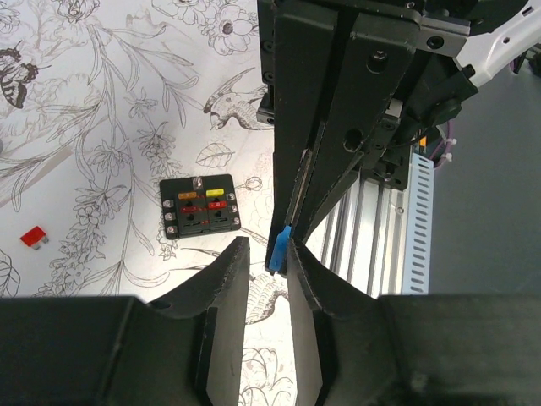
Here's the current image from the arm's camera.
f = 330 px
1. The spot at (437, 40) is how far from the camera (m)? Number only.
0.124
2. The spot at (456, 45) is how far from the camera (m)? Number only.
0.123
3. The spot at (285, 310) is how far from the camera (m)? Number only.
0.377
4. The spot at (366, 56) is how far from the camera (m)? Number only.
0.116
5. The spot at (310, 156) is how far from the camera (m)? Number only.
0.149
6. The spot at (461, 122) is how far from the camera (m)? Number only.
0.544
